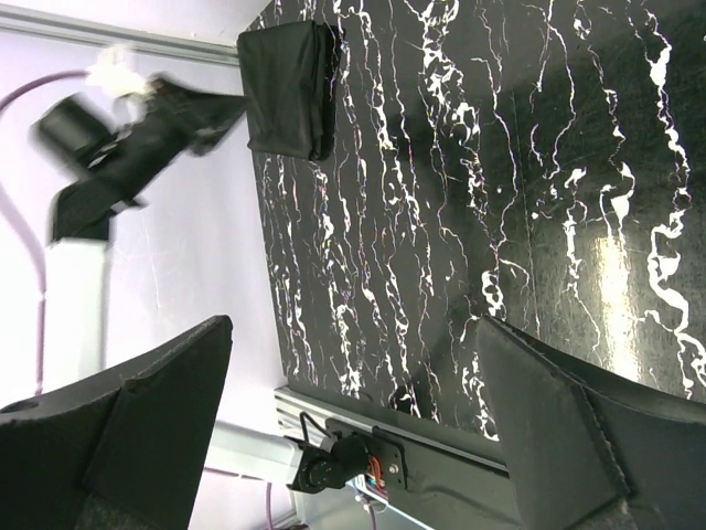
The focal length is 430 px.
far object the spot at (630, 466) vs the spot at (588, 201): spot at (588, 201)
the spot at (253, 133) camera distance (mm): 813
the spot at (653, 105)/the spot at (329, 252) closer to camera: spot at (653, 105)
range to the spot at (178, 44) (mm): 832
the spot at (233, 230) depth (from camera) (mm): 906
